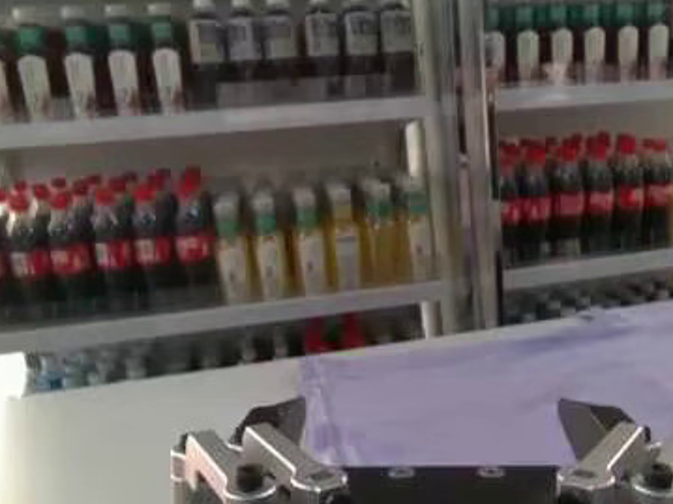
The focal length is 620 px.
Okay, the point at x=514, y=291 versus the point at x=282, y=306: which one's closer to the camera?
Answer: Pretty sure it's the point at x=282, y=306.
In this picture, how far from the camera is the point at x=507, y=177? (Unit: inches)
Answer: Roughly 48.0 inches from the viewpoint.
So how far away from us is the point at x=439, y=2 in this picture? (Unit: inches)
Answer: Somewhere near 43.1 inches.
